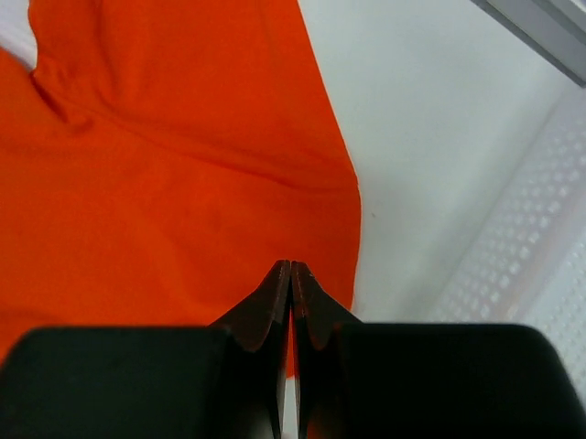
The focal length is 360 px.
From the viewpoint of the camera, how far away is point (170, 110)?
22.7 centimetres

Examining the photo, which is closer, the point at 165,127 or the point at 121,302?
the point at 165,127

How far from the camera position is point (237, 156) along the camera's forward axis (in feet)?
0.79

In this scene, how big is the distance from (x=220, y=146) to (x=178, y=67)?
0.06m

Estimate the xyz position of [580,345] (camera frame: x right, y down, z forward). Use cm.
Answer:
(26.4, 11.6, 32.4)

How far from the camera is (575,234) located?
30.1 centimetres

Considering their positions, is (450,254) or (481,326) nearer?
(481,326)

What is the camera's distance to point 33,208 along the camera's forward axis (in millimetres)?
228

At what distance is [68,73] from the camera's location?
0.703 ft

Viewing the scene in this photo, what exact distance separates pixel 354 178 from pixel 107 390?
0.24m

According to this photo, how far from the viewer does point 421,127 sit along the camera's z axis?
10.35 inches

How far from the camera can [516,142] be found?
0.28 m

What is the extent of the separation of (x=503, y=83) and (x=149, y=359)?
1.024 feet

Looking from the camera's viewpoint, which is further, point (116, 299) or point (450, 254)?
point (450, 254)

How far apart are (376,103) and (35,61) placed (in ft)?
0.72

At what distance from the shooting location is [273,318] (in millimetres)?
85

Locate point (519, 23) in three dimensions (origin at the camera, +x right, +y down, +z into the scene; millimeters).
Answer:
(168, -143, 261)

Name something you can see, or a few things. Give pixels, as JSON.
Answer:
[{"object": "white mesh basket", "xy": [540, 274]}]
